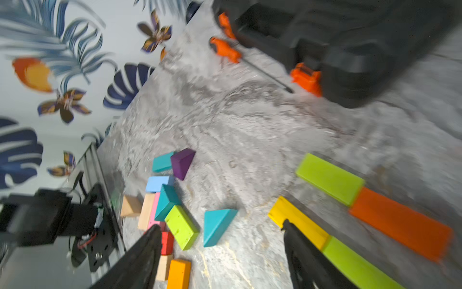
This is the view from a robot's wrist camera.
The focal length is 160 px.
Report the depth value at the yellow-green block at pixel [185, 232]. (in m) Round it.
About 0.25 metres.
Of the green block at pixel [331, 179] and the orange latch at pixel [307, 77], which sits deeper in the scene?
The orange latch.
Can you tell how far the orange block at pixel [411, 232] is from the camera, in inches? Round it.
About 5 inches.
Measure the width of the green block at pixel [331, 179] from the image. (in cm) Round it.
About 3 centimetres.
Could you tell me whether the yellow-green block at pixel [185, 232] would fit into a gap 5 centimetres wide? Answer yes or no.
Yes.
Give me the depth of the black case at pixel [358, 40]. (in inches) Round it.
About 6 inches.
